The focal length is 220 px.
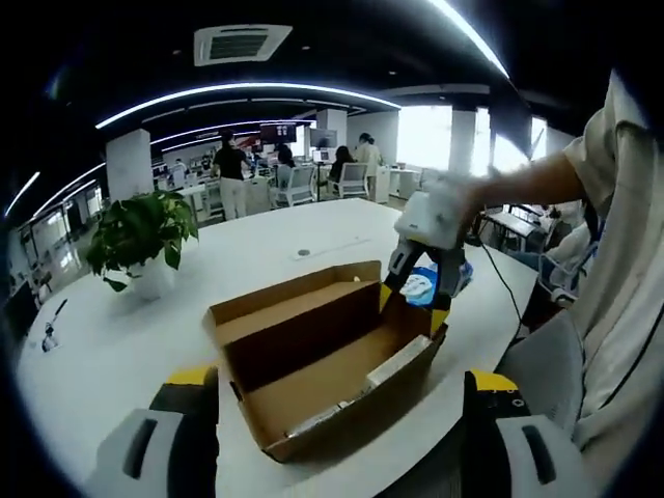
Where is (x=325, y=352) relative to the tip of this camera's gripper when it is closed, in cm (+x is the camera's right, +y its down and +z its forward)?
(-2.7, 8.9, 23.4)

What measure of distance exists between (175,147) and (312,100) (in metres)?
4.118

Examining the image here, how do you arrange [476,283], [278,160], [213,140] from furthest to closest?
[213,140], [278,160], [476,283]

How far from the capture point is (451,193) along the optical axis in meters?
0.205

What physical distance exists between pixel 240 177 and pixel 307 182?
0.900 metres

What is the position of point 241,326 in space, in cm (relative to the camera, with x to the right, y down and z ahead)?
(-17.3, 9.4, 33.8)

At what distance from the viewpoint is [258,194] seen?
2.803m

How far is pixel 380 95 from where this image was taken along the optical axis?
3809 millimetres

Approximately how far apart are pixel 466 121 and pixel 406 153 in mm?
1756

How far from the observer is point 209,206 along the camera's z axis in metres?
2.528

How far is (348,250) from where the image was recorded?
2.329 ft

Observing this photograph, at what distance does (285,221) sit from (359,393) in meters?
0.839

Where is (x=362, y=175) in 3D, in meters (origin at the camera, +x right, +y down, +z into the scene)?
(0.301, -1.430, 3.059)

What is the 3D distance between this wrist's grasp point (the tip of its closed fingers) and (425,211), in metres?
0.185

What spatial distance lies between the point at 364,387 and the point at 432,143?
525.3 centimetres

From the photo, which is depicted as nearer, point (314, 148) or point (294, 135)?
point (294, 135)

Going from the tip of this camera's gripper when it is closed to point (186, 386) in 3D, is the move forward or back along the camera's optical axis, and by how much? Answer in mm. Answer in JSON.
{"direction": "back", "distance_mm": 55}

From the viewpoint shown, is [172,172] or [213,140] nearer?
[172,172]

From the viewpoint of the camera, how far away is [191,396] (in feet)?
0.211

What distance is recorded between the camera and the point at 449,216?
0.214 meters

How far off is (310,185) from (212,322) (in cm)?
274.8

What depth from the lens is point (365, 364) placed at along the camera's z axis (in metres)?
0.337

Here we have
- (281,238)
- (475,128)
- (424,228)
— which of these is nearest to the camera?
(424,228)

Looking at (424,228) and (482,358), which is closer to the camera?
(424,228)

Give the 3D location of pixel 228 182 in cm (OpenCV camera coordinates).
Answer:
(-142.0, -111.3, 230.5)

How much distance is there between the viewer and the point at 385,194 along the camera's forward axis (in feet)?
13.826

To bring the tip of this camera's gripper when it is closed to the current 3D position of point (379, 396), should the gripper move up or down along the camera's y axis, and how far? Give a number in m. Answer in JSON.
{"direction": "down", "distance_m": 0.112}
